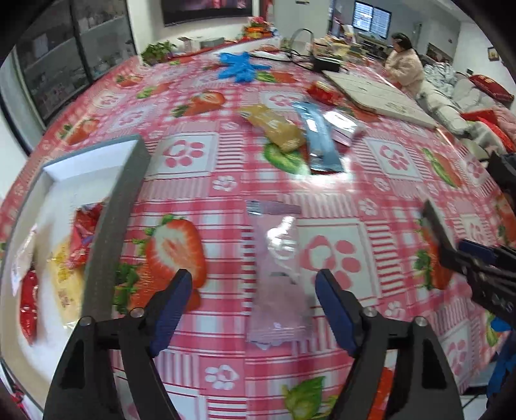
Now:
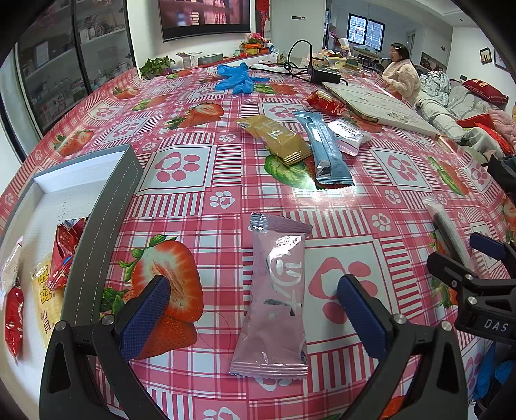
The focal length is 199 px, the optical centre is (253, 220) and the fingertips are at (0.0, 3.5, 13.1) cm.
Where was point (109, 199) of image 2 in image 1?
[123, 185]
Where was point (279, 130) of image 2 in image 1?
[277, 119]
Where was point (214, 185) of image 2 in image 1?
[218, 171]
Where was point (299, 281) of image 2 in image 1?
[290, 253]
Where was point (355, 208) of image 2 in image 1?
[344, 193]
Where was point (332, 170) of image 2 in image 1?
[324, 158]
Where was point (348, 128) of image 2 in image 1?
[343, 119]
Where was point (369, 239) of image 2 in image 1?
[355, 222]
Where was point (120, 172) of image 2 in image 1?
[132, 160]
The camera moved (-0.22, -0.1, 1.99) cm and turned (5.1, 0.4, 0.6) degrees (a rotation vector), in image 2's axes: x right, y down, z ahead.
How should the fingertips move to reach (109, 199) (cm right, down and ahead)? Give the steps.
Same point in image 1: (123, 185)
Lens distortion: too large to triangulate
Depth ≈ 11.5 cm
Right of the camera ≈ -10.4 cm
Down from the camera ≈ -1.5 cm
From the fingertips = (right, down, depth) - fingertips = (-10.4, -1.5, 11.5) - (0.0, 3.5, 13.1) = (-10.4, -5.0, -1.6) cm
Would closing now pinch that exact spot? no
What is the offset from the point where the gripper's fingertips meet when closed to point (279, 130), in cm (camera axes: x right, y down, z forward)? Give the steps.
Same point in image 1: (277, 119)
Lens distortion: too large to triangulate
Depth ≈ 18.2 cm
Right of the camera ≈ 2.6 cm
Down from the camera ≈ -9.0 cm
From the fingertips = (right, down, depth) - fingertips = (2.6, -9.0, 18.2) - (0.0, 3.5, 13.1) = (2.6, -12.5, 5.1) cm
Would closing now pinch that exact spot? no
